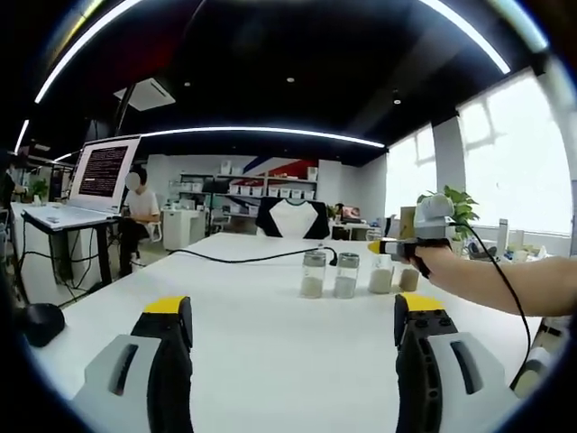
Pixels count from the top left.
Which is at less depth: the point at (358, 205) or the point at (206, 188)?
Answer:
The point at (206, 188).
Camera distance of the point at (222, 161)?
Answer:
5.0 meters.
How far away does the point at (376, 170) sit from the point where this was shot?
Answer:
4.4 meters.
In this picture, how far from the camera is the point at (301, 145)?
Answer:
4.8 meters.
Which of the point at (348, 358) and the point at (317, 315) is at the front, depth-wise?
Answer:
The point at (348, 358).
